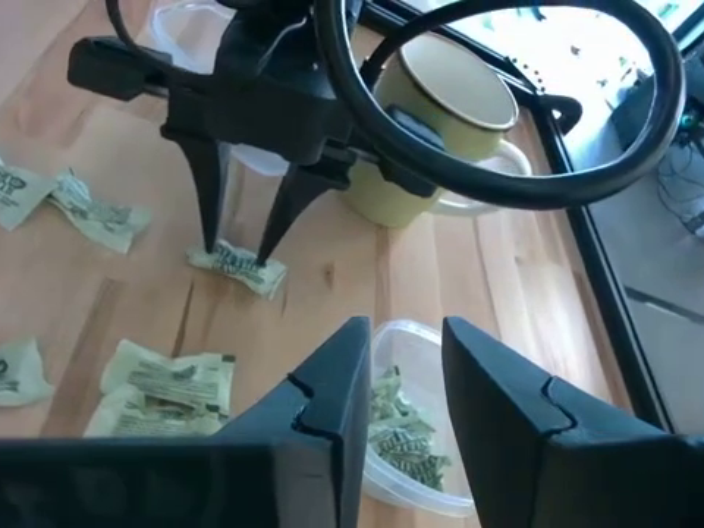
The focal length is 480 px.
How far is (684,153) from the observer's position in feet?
10.25

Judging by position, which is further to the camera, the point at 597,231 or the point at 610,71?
the point at 610,71

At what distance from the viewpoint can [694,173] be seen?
3064 millimetres

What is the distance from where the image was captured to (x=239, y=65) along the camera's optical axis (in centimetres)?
17.2

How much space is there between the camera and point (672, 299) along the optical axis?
2.30 m

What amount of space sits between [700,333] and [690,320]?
0.07 meters

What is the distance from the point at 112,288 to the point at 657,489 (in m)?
0.26

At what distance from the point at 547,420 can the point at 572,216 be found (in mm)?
501

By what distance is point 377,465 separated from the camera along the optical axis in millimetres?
207

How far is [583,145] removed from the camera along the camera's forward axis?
2.86 metres

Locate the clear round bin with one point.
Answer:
(409, 439)

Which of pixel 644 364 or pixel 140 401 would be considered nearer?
pixel 140 401

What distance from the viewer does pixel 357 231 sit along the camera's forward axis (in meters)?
0.36

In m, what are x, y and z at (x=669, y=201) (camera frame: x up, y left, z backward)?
(0.403, -2.054, -2.989)

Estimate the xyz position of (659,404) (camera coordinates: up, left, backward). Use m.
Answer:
(-0.113, -0.248, -0.373)

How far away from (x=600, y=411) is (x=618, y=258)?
8.475 ft

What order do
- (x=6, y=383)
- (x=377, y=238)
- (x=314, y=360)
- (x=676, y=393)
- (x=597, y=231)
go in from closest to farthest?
(x=314, y=360)
(x=6, y=383)
(x=377, y=238)
(x=597, y=231)
(x=676, y=393)

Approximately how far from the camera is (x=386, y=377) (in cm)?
25.0
